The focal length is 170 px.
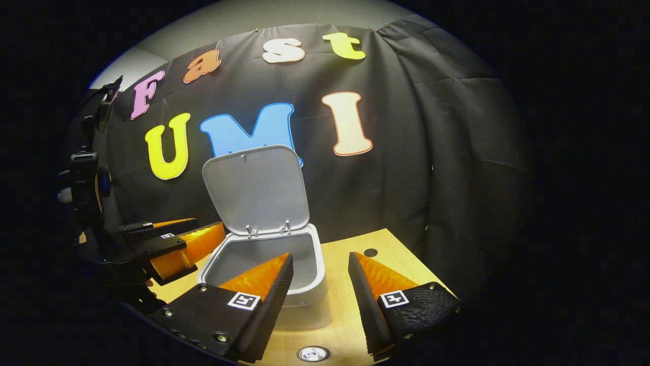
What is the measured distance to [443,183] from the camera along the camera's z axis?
59.7 centimetres

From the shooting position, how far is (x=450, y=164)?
540 millimetres

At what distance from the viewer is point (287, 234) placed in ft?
1.031

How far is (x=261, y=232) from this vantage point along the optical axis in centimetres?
31.1

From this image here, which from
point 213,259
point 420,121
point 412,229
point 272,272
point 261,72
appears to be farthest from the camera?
point 412,229

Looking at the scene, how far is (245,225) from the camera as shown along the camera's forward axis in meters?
0.302

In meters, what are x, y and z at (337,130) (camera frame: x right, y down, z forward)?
(0.058, -0.237, 0.567)

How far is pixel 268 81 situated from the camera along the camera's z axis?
1.531ft

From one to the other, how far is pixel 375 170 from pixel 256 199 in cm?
49.4

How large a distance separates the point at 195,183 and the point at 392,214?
867mm

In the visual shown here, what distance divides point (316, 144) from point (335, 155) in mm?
85

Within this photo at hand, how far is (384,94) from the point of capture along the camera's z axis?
0.555m

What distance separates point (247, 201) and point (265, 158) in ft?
0.324

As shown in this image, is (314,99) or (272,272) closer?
(272,272)

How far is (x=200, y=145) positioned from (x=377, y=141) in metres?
0.693

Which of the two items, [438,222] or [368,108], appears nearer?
[368,108]

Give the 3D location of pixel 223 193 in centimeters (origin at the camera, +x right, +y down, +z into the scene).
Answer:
(-18.7, 1.5, 26.8)

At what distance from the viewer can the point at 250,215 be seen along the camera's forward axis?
0.975 ft

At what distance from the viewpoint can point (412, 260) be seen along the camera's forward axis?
0.485 metres

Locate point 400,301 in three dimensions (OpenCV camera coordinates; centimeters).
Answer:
(4.0, 6.5, 5.5)

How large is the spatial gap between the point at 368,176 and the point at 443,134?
0.411 m

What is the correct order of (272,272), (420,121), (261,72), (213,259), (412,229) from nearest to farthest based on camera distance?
(272,272) < (213,259) < (261,72) < (420,121) < (412,229)

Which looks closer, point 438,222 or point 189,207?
point 189,207
